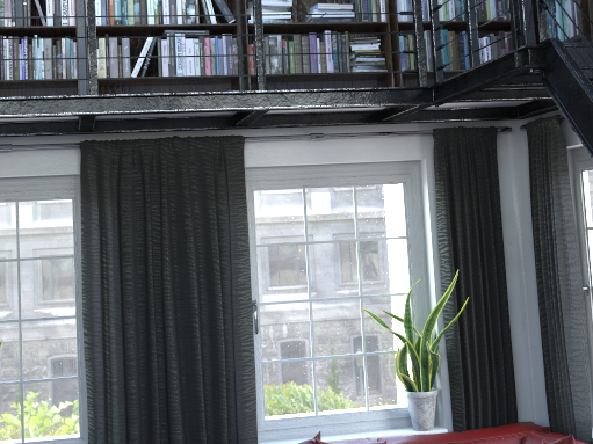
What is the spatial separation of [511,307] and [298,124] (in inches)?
68.0

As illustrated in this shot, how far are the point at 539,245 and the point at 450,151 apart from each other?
0.75 meters

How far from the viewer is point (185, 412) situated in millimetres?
5866

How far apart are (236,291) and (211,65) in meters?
1.29

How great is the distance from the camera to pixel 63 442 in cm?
591

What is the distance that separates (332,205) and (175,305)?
45.3 inches

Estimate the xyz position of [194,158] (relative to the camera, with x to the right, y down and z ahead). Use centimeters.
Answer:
(-59, -37, 589)

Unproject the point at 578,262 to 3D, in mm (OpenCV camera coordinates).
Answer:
(1564, 220, 5788)

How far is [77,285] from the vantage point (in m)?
5.95

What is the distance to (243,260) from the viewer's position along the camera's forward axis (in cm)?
593

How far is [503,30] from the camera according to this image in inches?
252

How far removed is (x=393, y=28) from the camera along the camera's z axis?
6.01 metres

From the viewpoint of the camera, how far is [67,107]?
4.93 metres

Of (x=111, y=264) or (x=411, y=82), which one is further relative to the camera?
(x=411, y=82)

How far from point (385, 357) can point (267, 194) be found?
1.22 meters

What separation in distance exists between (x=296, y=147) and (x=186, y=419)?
1671 millimetres

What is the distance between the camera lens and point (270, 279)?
6212mm

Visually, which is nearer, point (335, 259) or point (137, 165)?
point (137, 165)

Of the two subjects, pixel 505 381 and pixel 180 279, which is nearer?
pixel 180 279

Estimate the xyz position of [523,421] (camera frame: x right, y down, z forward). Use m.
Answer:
(1.37, 1.19, 6.38)

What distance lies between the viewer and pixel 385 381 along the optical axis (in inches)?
250
